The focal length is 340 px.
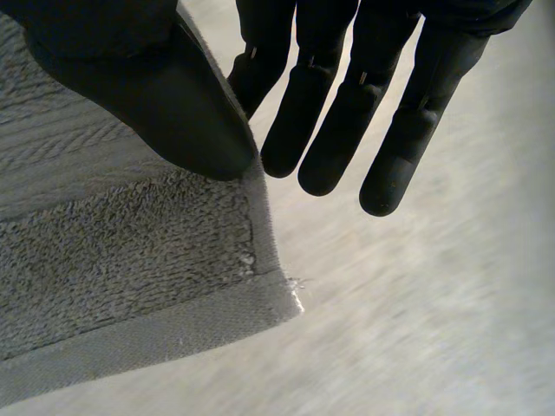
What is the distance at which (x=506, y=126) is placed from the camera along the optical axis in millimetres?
912

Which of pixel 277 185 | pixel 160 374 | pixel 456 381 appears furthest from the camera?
pixel 456 381

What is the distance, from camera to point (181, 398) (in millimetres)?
512

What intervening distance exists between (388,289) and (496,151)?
0.50 m

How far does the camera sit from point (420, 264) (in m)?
0.73

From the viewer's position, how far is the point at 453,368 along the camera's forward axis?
2.458 ft

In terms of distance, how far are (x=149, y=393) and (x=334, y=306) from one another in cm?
33.7

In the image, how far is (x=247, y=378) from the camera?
1.825 ft

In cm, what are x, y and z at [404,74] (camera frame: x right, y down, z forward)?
(28.9, -29.2, 75.6)

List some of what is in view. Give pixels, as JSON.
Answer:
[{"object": "grey towel", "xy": [122, 251]}]

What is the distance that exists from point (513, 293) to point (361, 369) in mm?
499

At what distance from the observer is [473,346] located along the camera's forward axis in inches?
30.76

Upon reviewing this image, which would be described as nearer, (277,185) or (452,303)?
(277,185)

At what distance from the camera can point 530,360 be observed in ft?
2.83

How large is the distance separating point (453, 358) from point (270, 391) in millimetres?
447

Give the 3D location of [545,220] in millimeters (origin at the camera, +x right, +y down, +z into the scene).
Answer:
(755, 43, 944)

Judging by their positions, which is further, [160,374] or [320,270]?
[320,270]

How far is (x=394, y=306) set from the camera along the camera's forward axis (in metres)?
0.69
